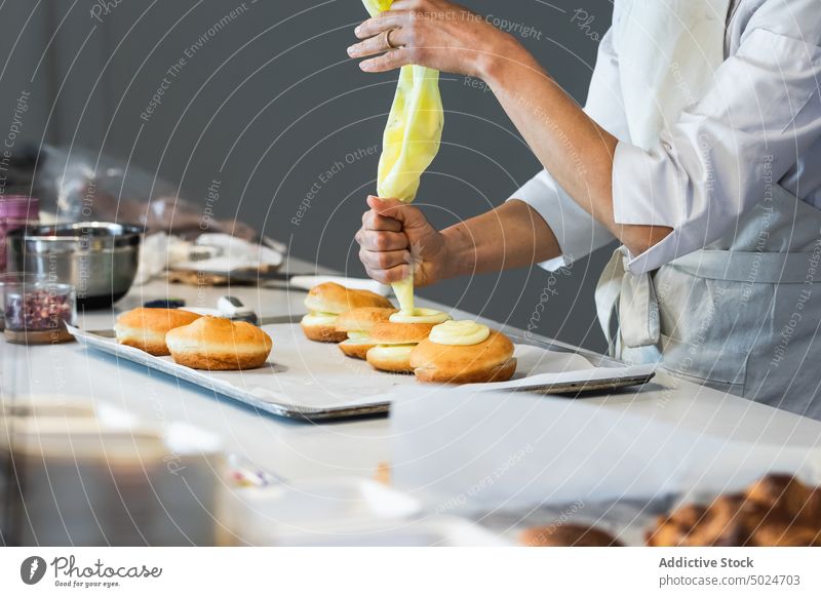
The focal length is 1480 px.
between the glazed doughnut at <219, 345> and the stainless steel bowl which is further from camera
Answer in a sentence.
Between the glazed doughnut at <219, 345> and the stainless steel bowl, the one lying at greater depth is the stainless steel bowl.
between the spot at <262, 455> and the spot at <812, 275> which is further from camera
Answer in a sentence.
Between the spot at <262, 455> and the spot at <812, 275>, the one lying at greater depth is the spot at <812, 275>.
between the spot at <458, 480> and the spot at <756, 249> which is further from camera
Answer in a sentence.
Between the spot at <458, 480> and the spot at <756, 249>, the one lying at greater depth is the spot at <756, 249>.
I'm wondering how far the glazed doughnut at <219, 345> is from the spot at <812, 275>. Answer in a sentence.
A string stretched from the spot at <812, 275> to the glazed doughnut at <219, 345> would measure 2.1 feet.
